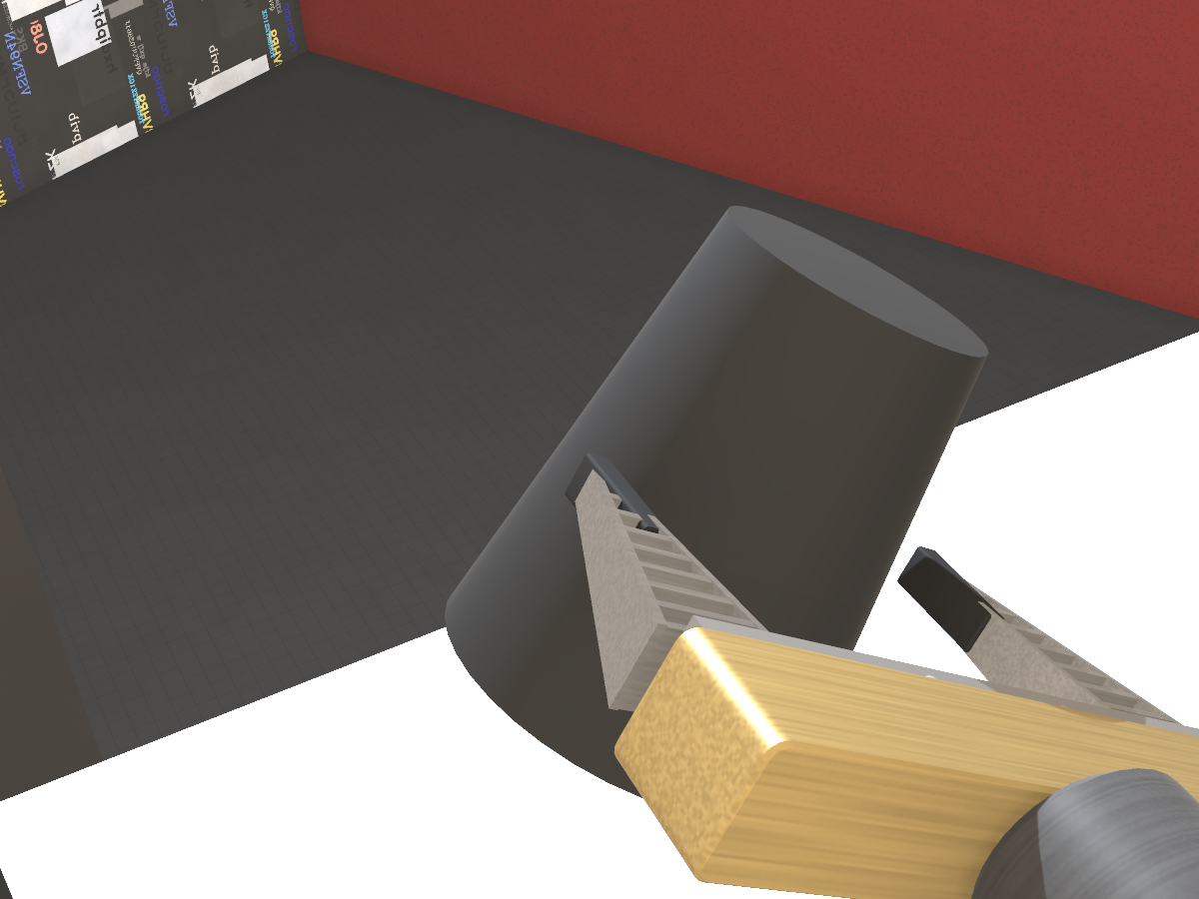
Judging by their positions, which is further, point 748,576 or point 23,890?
point 23,890

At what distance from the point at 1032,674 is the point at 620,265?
228.7 cm

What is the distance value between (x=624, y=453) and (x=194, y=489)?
6.465ft

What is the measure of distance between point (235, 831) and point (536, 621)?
0.371 m

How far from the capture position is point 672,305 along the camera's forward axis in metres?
0.344

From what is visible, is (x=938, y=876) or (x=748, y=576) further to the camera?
(x=748, y=576)

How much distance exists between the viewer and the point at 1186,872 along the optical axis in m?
0.248

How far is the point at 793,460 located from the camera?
12.84 inches

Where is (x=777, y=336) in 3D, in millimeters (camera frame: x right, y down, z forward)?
(33, -21, 324)

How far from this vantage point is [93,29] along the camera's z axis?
2927 millimetres

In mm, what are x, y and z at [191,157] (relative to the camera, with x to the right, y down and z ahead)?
(-699, -500, 2995)

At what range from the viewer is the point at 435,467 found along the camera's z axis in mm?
2239

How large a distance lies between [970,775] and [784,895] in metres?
0.391

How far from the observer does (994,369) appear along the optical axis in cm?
232.9

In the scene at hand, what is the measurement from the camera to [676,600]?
28.1cm

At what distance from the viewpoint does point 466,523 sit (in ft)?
7.034

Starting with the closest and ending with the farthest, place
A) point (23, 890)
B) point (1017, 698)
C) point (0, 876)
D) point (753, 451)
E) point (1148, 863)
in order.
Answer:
1. point (1148, 863)
2. point (1017, 698)
3. point (753, 451)
4. point (0, 876)
5. point (23, 890)
